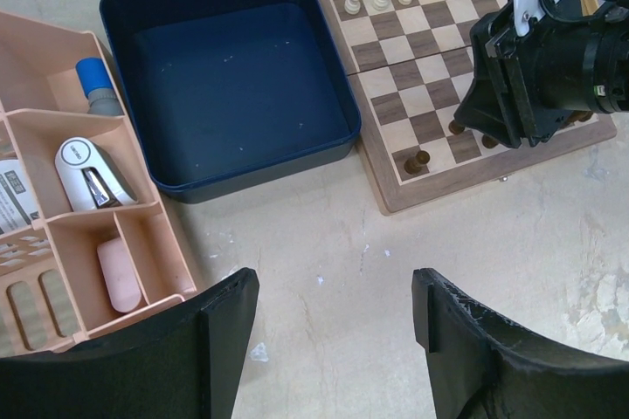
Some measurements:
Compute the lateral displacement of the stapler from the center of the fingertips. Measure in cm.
left by 19.8 cm
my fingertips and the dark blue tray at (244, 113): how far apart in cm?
approx. 27.8 cm
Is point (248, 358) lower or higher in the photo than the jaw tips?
lower
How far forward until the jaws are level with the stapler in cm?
approx. 13.0 cm
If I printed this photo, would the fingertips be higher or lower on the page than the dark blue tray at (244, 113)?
lower
